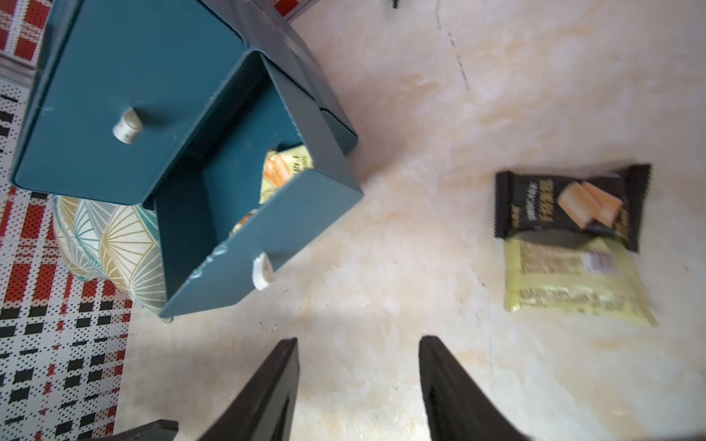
**Question:** Is the top drawer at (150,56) within a radius of 50 centimetres around the gripper fingertips? Yes or no?
**Answer:** Yes.

**Question:** Alignment to the black packet at (594,205), two components please: lateral and vertical. Report lengths in centimeters.
**Answer:** Relative to where the gripper currently aims, the black packet at (594,205) lies 15.8 centimetres to the right and 2.1 centimetres up.

**Question:** Tell me the sideways distance I'd have to cover to line up with the yellow packet at (584,279). Report lengths in centimeters.
**Answer:** For the fingers to line up with the yellow packet at (584,279), the hand should shift 14.1 centimetres to the right.

**Question:** What's the remaining forward stroke to the black packet at (594,205), in centimeters?
**Answer:** Moving straight along its axis, the tool tip reaches the level of the black packet at (594,205) after 8.8 centimetres.

**Question:** Please report the distance between the lens and the yellow packet at (584,279). Report lengths in centimeters.
**Answer:** The distance from the camera to the yellow packet at (584,279) is 15.2 centimetres.

